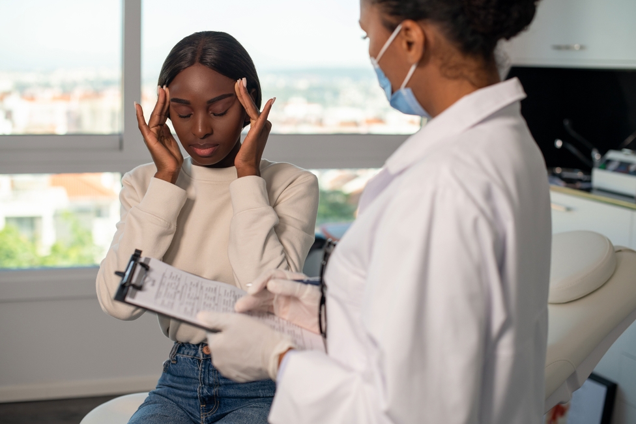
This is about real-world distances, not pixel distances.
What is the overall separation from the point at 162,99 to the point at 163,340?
153 cm

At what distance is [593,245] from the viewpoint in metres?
1.57

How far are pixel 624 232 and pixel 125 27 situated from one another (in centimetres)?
224

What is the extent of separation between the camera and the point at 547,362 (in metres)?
1.37

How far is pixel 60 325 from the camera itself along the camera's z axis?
2.51 metres

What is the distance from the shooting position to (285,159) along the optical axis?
9.07ft

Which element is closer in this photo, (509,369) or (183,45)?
(509,369)

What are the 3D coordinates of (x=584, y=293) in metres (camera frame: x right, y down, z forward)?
(0.68, 0.21, 1.50)

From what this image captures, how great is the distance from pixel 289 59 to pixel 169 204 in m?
1.62

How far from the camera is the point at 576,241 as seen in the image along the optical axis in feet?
5.43

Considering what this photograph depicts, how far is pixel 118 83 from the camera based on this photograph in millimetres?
2609

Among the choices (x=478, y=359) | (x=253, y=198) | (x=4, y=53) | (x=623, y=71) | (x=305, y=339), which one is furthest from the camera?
(x=623, y=71)

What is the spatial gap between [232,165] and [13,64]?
155 cm

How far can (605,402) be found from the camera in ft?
7.44

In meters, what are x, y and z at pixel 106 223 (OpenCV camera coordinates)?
(-0.98, 0.05, 2.69)

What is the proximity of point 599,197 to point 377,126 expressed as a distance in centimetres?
109

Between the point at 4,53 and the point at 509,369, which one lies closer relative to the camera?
the point at 509,369

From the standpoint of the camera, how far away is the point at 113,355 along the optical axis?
259 centimetres

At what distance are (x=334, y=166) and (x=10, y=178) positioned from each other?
1.45m

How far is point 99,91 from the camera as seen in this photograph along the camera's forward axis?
8.53 ft

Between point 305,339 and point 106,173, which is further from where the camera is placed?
point 106,173

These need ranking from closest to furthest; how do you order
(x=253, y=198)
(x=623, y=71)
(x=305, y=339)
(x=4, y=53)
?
(x=305, y=339) → (x=253, y=198) → (x=4, y=53) → (x=623, y=71)

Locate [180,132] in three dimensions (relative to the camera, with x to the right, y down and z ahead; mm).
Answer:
(-325, -188, 1379)
